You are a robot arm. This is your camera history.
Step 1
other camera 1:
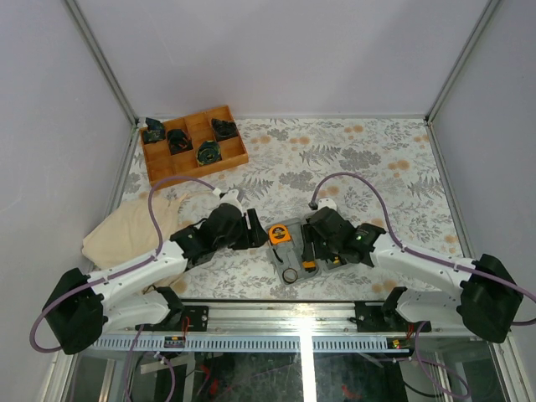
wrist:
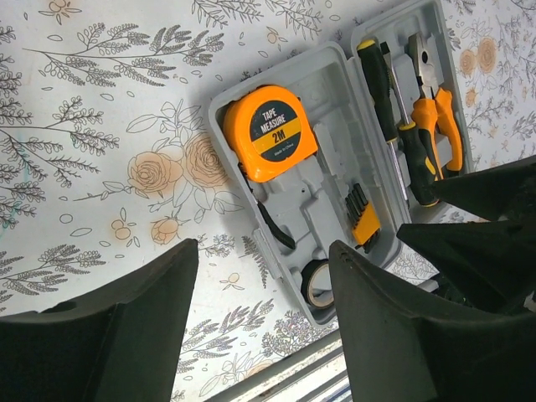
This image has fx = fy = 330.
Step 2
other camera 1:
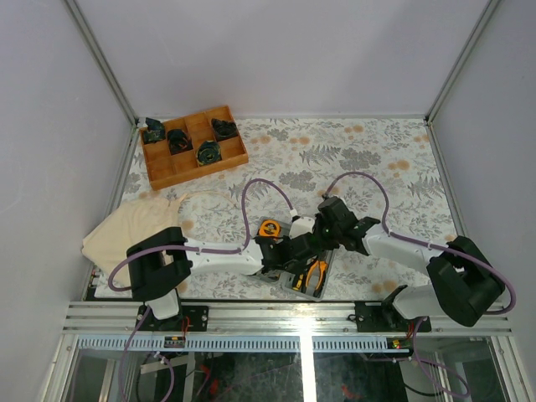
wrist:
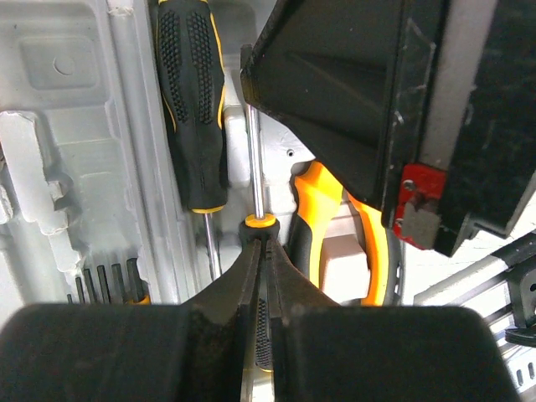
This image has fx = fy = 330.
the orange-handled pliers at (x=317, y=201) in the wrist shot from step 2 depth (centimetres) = 15.1
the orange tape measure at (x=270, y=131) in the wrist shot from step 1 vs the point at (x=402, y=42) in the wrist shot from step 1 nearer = orange tape measure at (x=270, y=131) in the wrist shot from step 1
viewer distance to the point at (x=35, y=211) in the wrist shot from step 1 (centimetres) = 17.9
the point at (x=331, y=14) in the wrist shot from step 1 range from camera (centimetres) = 26.0
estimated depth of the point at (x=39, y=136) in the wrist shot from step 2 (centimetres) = 12.1
